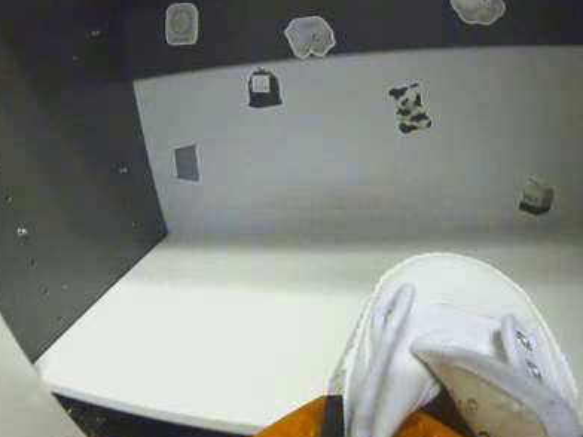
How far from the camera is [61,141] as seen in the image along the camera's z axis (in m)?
0.389

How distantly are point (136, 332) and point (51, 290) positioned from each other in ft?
0.275

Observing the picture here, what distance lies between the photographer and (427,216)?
481 millimetres

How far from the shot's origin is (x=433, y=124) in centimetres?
43.6

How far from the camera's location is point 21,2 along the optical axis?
315 mm

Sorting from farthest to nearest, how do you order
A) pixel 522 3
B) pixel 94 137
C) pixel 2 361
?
pixel 94 137, pixel 522 3, pixel 2 361

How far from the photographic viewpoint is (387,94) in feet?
1.426

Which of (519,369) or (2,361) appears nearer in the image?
(519,369)

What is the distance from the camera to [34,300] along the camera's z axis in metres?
0.351

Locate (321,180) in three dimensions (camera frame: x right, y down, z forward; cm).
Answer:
(3.1, -4.4, 49.4)

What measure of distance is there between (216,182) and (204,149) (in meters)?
0.044

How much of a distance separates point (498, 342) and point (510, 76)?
1.156 feet

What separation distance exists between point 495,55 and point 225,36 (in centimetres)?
26.6

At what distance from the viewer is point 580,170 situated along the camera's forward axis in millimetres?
414

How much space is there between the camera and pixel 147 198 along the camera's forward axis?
0.531 metres

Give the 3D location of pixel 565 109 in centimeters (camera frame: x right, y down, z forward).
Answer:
(26.1, -11.6, 39.2)

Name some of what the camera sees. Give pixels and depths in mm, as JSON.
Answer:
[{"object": "white shoe", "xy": [458, 360], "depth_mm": 124}]

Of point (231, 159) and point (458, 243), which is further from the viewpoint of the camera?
point (231, 159)
